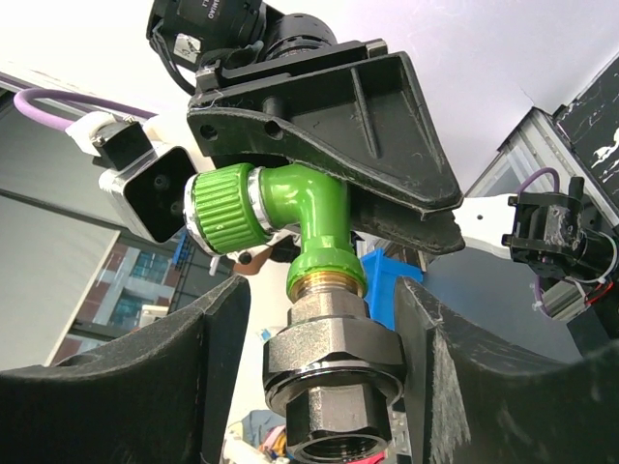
(1) If this photo were turned upside down, which would then appear lower in it: the silver hexagonal threaded fitting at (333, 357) or the nut at (338, 429)?
Solution: the silver hexagonal threaded fitting
(2) A curtain is lowered over the photo from its top edge. Which of the silver hexagonal threaded fitting or the nut at (338, 429) gets covered first?
Solution: the silver hexagonal threaded fitting
